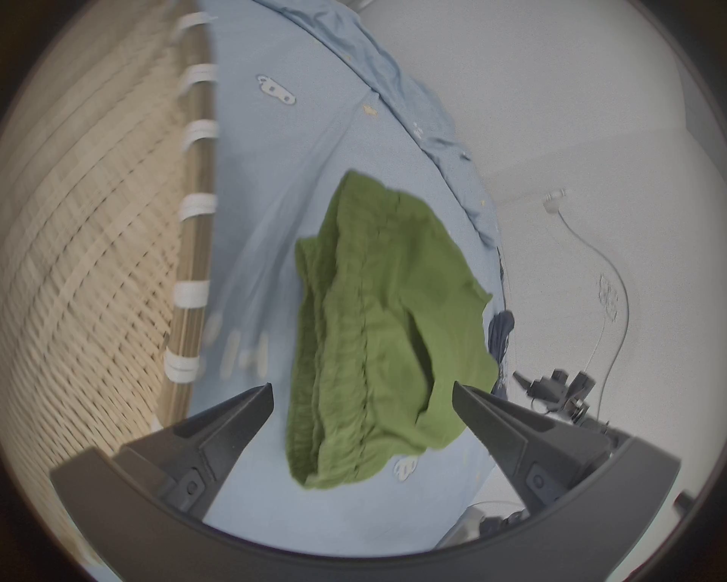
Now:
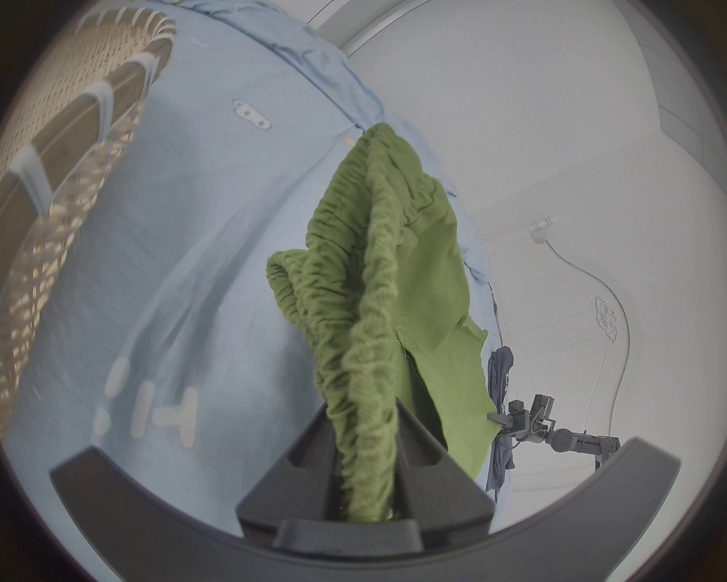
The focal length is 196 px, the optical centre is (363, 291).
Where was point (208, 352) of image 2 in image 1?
[278, 303]
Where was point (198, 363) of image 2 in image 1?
[271, 312]
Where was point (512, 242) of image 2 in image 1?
[524, 209]
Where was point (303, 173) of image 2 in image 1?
[331, 147]
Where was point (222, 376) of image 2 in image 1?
[289, 320]
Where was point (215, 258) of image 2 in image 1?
[275, 230]
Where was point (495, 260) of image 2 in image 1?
[506, 225]
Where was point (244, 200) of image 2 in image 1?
[289, 178]
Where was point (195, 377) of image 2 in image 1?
[269, 323]
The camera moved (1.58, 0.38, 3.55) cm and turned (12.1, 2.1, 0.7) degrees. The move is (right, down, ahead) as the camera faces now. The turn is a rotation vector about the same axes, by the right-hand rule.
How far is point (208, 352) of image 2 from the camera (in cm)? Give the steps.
In image 1: (278, 303)
Lens distortion: too large to triangulate
Depth by eye ≈ 7.6 cm
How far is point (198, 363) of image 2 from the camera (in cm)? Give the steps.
In image 1: (271, 312)
Lens distortion: too large to triangulate
Depth by eye ≈ 7.1 cm
